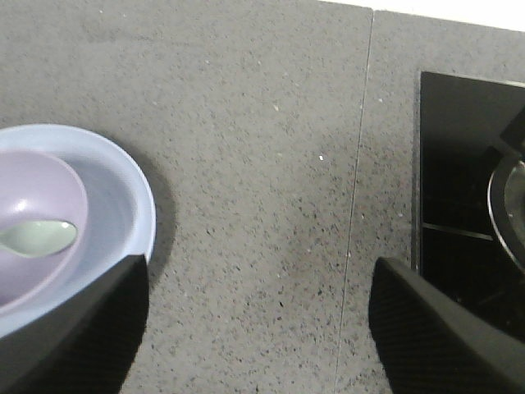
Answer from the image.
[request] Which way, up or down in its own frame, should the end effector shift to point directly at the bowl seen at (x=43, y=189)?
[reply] down
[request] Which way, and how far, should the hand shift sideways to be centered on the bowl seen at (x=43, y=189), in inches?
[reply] left by 7.1
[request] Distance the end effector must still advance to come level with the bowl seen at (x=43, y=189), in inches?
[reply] 8.5
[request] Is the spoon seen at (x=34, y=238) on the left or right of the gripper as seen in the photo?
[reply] left
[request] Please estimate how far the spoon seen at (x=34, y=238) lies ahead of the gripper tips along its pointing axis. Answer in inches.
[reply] 7.4
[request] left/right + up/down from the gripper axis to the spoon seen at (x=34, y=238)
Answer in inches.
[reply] left by 7.1 / down by 3.4
